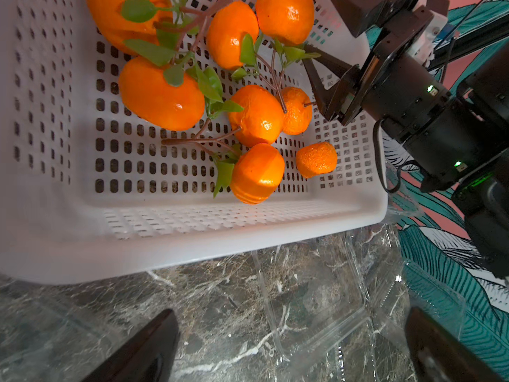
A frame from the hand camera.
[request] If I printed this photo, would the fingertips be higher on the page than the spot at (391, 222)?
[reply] no
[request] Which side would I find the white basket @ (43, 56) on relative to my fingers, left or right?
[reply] left
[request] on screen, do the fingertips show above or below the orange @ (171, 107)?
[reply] below
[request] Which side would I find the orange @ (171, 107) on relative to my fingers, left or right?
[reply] left
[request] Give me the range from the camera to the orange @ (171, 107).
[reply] ~17.9 cm
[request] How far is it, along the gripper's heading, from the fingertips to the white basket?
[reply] ~8.9 cm
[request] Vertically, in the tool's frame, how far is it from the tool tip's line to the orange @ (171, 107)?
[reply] up by 5.8 cm
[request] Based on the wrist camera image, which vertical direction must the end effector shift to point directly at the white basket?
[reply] up
